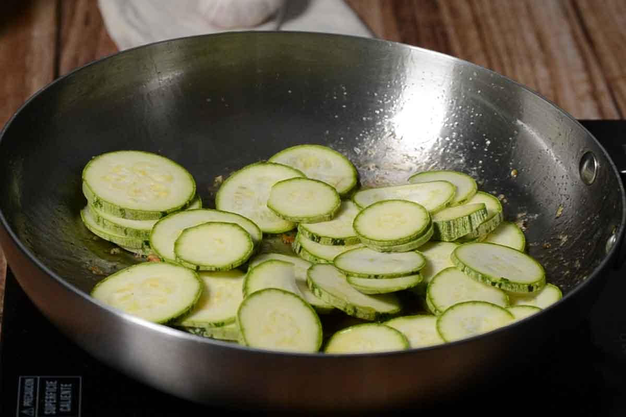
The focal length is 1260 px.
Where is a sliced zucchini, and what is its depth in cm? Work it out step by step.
Location: (136, 184)
Opposite edges: (82, 179), (194, 191)
Span in the image = sqrt((194 - 82)^2 + (191 - 179)^2) = 113 px
Actual span ≈ 5.0 cm
Distance = focal length * actual span / span in the image = 1260 * 5.0 / 113 = 55.8 cm
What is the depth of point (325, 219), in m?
0.558
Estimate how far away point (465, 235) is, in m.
0.554
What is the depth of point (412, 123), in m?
0.619
